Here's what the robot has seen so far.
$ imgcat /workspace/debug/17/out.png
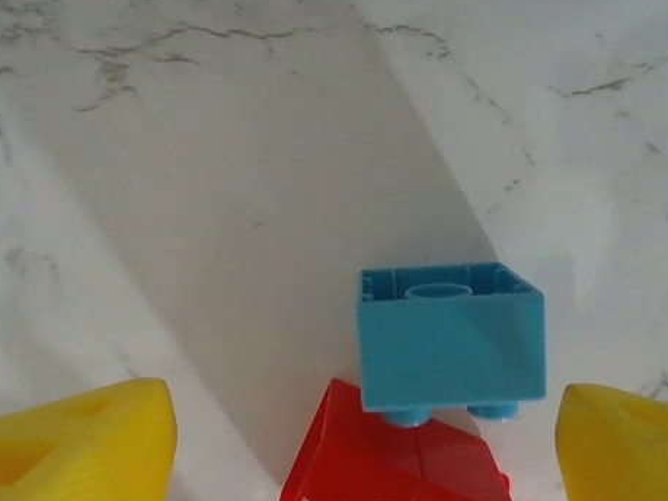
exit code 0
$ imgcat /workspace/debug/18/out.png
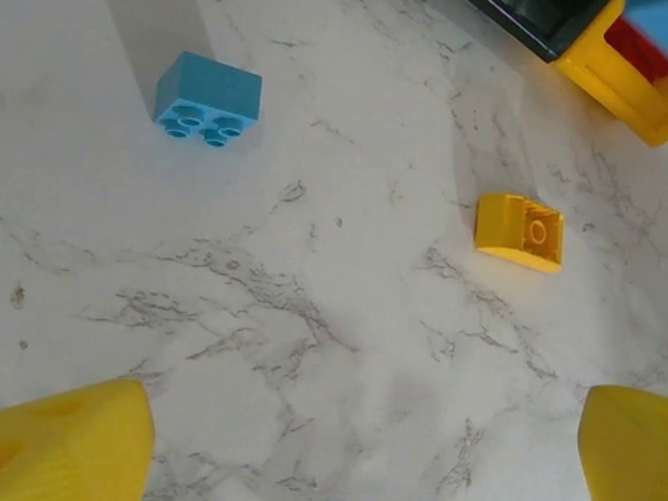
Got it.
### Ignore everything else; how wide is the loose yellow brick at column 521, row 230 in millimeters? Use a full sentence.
The true width of the loose yellow brick at column 521, row 230 is 36 mm.

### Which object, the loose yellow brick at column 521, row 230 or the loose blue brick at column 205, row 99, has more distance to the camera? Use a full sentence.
Comparing the loose yellow brick at column 521, row 230 with the loose blue brick at column 205, row 99, the object at greater depth is the loose yellow brick.

